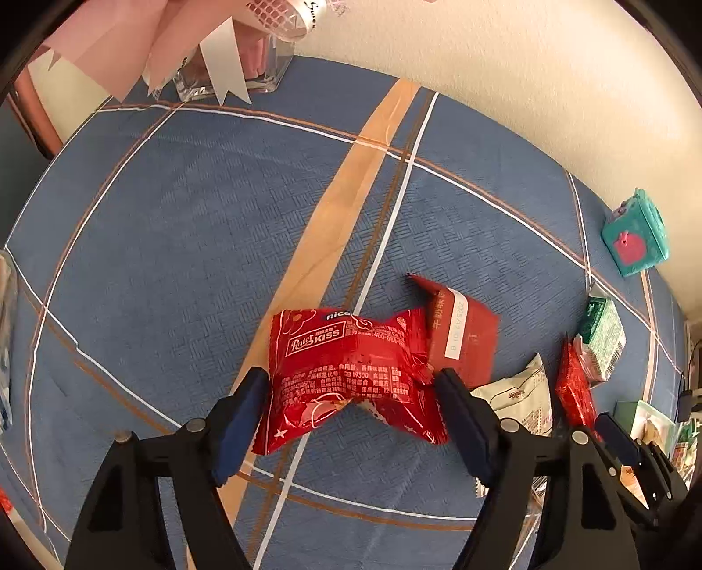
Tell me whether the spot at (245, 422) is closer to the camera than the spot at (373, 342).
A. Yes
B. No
A
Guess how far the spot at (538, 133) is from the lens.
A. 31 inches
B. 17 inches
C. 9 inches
C
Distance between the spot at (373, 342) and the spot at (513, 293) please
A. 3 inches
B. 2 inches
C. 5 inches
C
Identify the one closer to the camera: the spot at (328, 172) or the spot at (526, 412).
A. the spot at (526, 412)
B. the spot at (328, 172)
A
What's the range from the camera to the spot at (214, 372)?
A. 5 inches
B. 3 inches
A
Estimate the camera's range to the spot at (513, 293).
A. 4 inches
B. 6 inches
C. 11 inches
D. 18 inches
B
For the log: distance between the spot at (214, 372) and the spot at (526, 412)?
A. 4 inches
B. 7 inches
B
